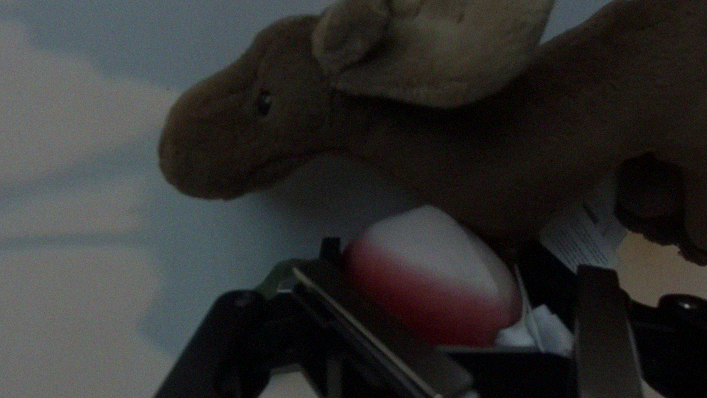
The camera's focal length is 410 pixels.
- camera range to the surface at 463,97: 9.7 cm
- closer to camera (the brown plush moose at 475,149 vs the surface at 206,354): The surface at 206,354
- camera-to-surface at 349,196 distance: 18.1 cm
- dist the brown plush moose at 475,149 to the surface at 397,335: 6.5 cm
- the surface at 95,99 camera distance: 15.2 cm
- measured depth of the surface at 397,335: 8.8 cm
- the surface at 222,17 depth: 14.9 cm
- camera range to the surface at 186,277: 18.3 cm
